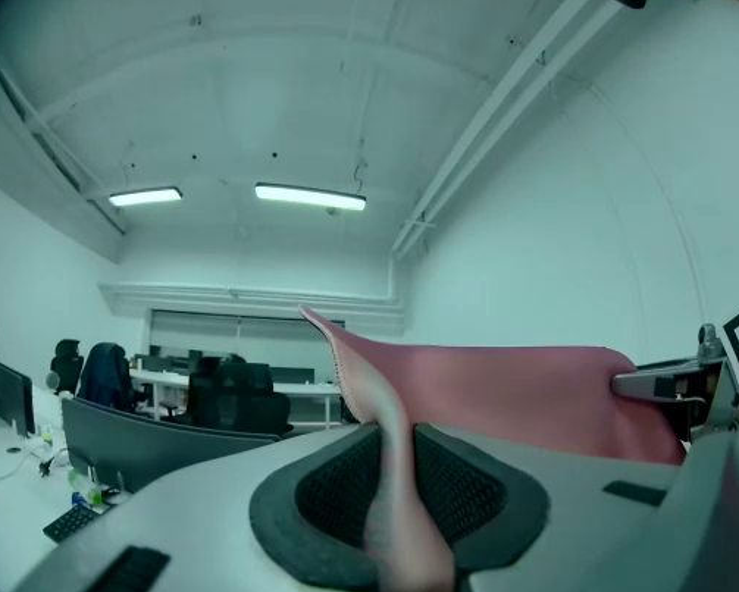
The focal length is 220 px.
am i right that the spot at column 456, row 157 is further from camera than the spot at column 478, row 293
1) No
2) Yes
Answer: 1
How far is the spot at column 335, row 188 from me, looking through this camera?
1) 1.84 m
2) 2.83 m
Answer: 2
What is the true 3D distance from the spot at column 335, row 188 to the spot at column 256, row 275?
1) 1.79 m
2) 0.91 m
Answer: 1
